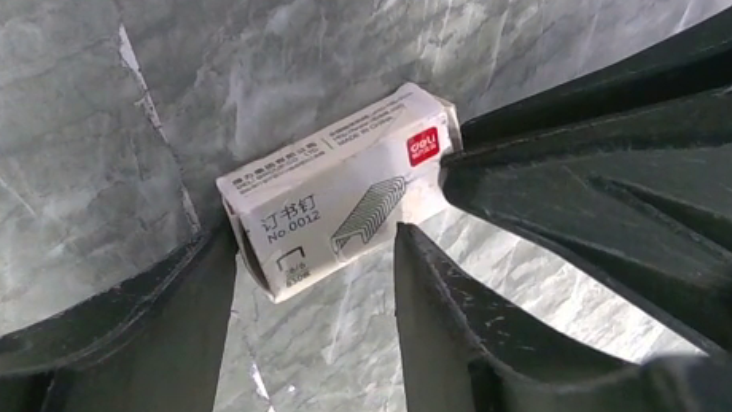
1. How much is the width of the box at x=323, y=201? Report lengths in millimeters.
31 mm
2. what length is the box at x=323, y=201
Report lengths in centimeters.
5.8 cm
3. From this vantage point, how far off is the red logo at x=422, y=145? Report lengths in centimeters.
14.6 cm
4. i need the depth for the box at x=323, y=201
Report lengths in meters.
0.140 m
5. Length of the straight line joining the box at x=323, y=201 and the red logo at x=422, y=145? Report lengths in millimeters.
27 mm
